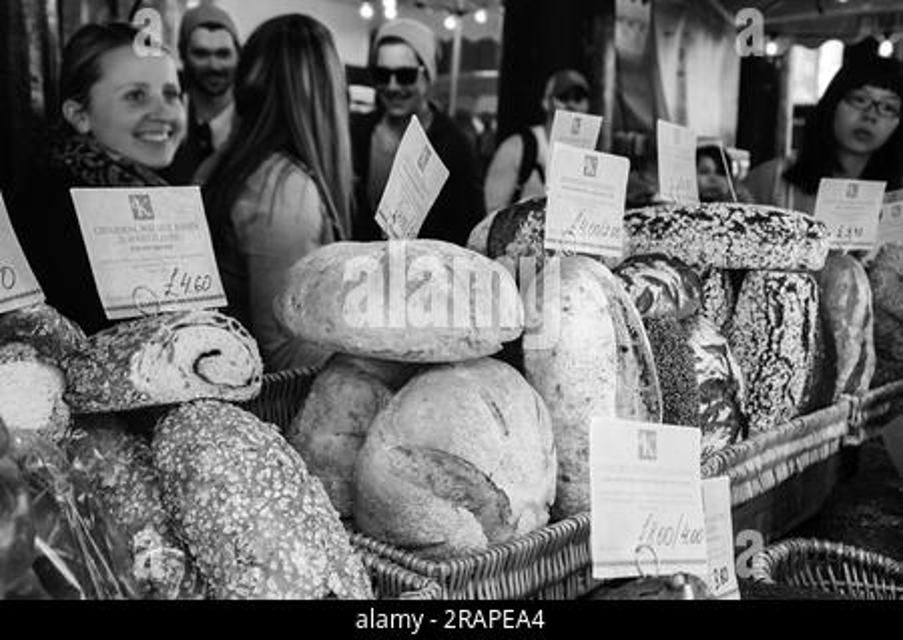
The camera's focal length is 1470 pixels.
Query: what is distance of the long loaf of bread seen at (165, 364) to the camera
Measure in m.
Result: 1.41m, roughly.
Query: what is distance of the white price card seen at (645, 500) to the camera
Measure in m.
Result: 1.37m, roughly.
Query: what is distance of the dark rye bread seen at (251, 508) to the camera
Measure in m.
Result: 1.30m, roughly.
